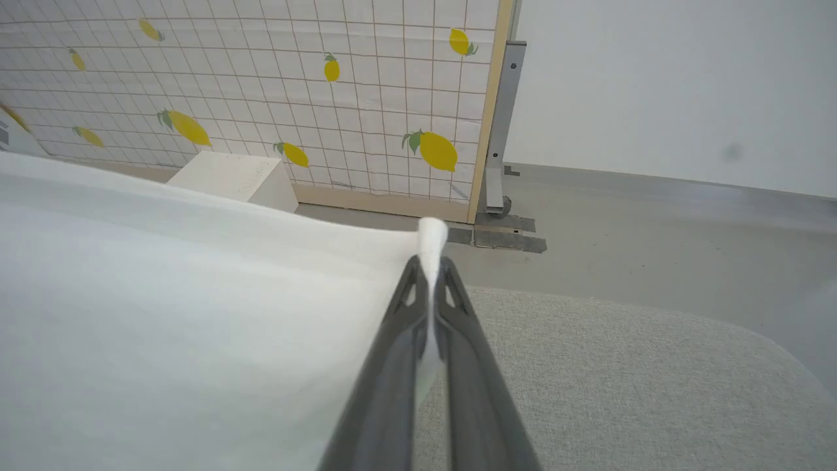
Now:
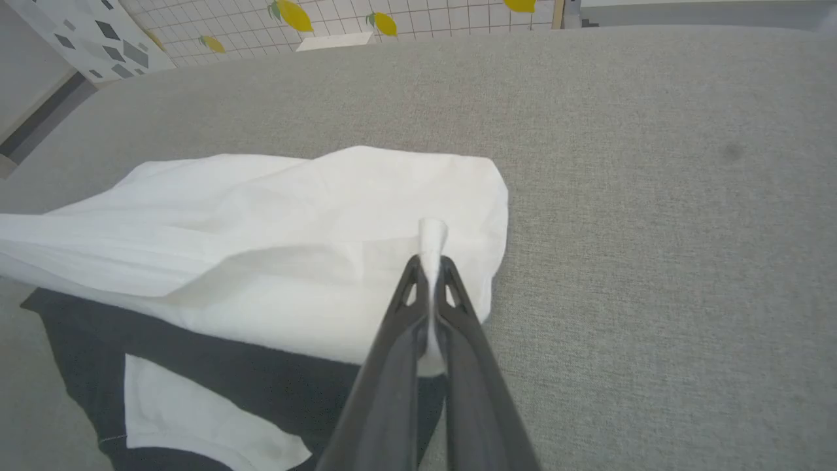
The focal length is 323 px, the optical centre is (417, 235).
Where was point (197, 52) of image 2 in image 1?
[69, 140]
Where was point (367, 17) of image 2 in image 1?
[275, 145]
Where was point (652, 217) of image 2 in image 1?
out of view
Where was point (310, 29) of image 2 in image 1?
[207, 143]
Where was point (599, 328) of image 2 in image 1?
out of view
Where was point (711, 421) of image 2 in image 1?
out of view
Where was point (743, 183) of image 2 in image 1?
out of view
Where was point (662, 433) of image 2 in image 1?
out of view
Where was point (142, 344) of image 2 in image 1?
out of view
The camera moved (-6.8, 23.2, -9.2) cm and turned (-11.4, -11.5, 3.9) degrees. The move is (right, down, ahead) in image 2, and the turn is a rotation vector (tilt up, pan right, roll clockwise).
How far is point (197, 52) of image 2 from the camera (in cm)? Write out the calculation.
In image 1: (69, 140)
Lens distortion: too large to triangulate
Depth ~ 105.8 cm
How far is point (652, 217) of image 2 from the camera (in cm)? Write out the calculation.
In image 1: out of view, so can't triangulate
Depth ~ 19.5 cm
